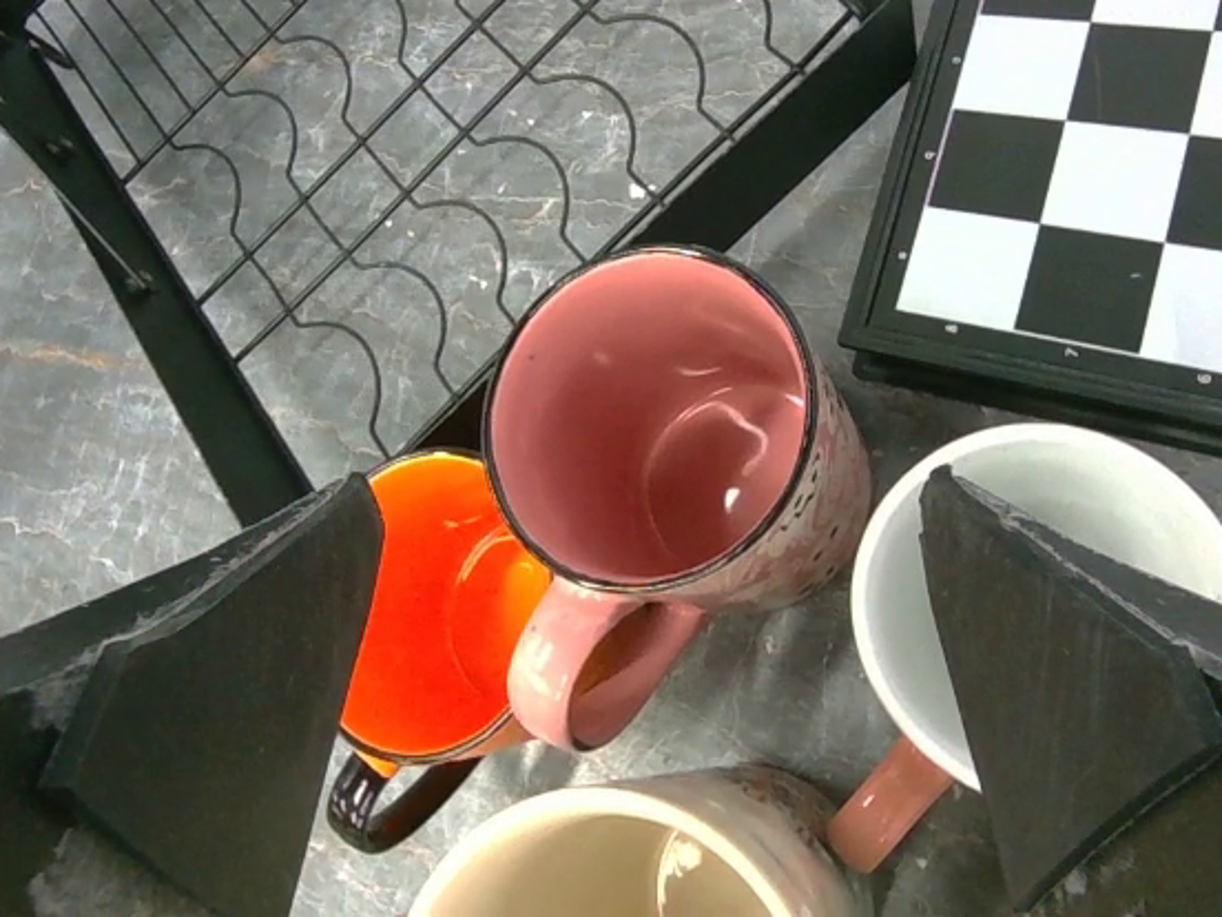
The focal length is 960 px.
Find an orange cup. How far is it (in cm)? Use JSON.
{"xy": [463, 583], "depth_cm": 32.3}
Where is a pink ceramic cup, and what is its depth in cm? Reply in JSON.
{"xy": [678, 464], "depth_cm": 32.7}
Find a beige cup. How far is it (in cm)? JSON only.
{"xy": [1063, 472], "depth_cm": 21.7}
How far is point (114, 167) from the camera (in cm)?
46.3
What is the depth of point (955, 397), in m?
0.321
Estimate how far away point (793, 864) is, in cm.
19.8
